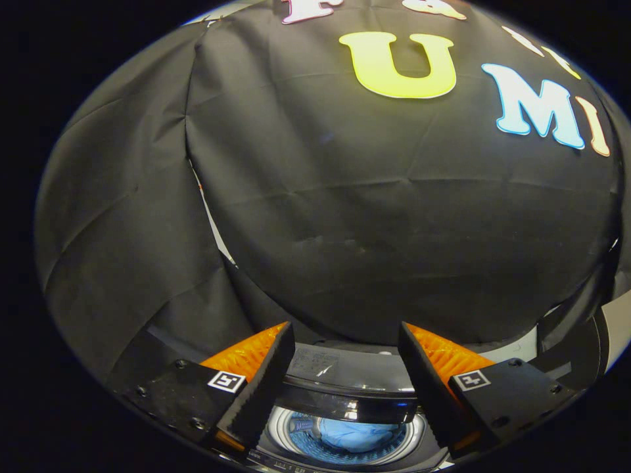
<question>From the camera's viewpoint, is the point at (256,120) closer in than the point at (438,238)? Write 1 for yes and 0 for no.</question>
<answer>1</answer>
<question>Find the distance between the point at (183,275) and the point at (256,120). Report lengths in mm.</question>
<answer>~534 mm</answer>
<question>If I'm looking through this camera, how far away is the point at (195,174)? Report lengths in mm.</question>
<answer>~540 mm</answer>
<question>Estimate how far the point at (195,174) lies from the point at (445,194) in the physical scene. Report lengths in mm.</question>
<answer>~720 mm</answer>
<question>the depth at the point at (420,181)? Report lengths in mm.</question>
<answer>~513 mm</answer>
